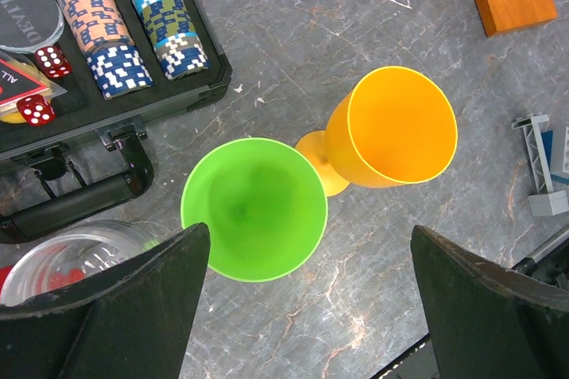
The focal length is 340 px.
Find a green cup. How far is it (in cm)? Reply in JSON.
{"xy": [253, 194], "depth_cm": 28.0}
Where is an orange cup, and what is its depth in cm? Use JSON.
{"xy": [384, 146], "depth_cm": 30.7}
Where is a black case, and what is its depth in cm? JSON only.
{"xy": [91, 118], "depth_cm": 27.2}
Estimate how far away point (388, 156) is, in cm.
30.4
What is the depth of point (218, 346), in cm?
33.8
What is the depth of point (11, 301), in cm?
15.6
